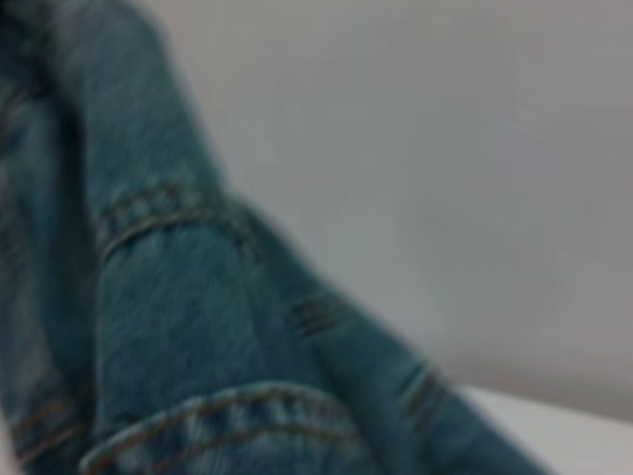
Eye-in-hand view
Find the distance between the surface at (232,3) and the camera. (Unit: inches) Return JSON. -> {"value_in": 19.1}
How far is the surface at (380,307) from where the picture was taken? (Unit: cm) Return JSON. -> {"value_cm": 49.1}
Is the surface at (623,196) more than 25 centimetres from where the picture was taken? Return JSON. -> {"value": true}
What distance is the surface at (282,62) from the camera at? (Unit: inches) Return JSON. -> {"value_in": 18.6}
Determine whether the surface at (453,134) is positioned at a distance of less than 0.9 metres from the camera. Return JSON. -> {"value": true}
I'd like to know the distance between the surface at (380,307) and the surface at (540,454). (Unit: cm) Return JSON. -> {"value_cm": 15.6}
